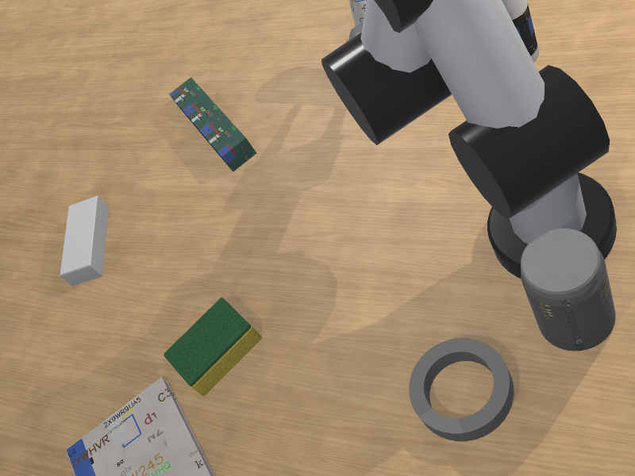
The camera sees the sponge at pixel (212, 347) at a depth of 997 mm.
The distance from the camera to pixel (330, 101) is 1214 mm.
The vector from the box at pixel (213, 124) to pixel (389, 95) has a length of 488 mm.
The z-distance from the camera to the jar at pixel (568, 289) is 759 mm.
Seen from the camera, the box at pixel (213, 124) lies at a depth of 1230 mm.
Of the two, pixel (583, 193) and the block at pixel (84, 241), the farther is the block at pixel (84, 241).
The estimated distance from the sponge at pixel (212, 347) to pixel (487, 228) is 366 mm.
